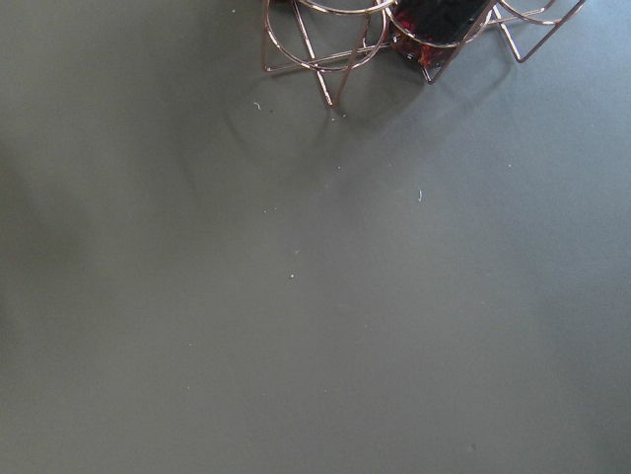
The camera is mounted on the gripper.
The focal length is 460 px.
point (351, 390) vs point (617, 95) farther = point (617, 95)
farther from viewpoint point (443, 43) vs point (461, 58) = point (461, 58)
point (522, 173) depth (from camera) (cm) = 38
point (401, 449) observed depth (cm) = 33
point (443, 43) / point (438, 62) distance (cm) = 4
